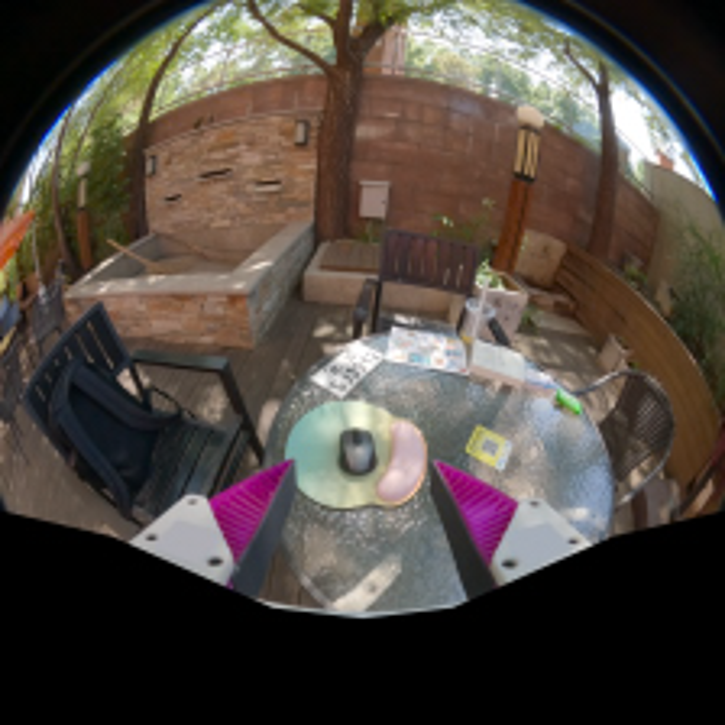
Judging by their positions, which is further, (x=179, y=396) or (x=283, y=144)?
(x=283, y=144)

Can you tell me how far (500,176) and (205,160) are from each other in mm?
3577

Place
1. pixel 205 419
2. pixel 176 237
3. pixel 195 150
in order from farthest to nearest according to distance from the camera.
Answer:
pixel 176 237
pixel 195 150
pixel 205 419

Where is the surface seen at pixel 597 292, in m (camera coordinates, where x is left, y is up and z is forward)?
(-2.712, 0.794, 2.331)

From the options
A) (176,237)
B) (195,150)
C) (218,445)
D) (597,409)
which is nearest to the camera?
(218,445)

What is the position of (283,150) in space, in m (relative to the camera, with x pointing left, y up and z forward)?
(0.871, 2.307, 2.354)

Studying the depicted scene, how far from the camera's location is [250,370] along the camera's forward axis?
65.28 inches

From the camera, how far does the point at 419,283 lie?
1333mm

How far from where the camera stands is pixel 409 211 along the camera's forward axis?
3.036 meters

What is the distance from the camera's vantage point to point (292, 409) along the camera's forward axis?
0.539 meters

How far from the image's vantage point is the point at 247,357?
1.746m

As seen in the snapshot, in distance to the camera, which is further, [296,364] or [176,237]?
[176,237]

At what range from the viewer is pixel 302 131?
84.07 inches

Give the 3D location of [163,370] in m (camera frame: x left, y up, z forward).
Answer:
(1.363, -0.062, 1.583)

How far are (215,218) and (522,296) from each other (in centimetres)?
343.7

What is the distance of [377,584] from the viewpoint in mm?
302

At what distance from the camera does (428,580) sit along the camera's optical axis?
305 millimetres

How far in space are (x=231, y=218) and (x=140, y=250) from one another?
139.4cm

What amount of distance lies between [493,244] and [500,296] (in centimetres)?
158.3

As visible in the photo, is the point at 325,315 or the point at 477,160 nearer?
the point at 325,315

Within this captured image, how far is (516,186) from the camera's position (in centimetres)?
169.8

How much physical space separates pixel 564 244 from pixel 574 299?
2.548ft

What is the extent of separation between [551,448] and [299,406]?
0.556 m
